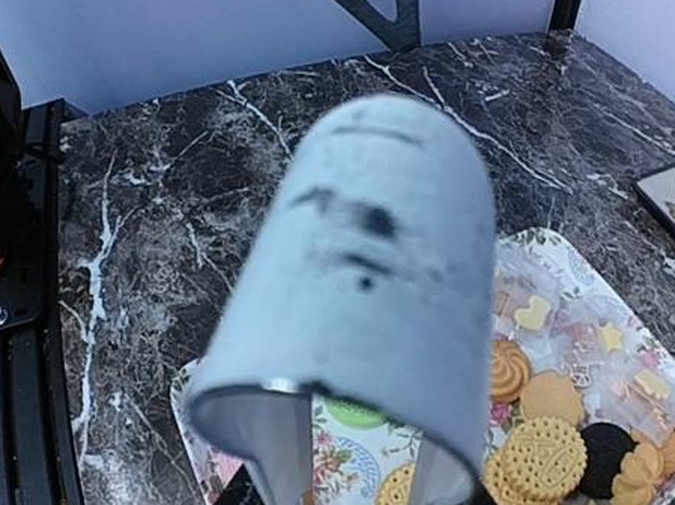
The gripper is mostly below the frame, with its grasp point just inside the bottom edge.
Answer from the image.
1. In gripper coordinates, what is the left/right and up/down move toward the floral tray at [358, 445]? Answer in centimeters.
0.2 to the right, then 14.0 down
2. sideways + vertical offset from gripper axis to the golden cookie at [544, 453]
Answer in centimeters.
10.1 to the right, then 12.6 down
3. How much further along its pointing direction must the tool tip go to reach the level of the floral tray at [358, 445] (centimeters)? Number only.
12.6
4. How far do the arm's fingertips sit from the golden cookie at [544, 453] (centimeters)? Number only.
19.1
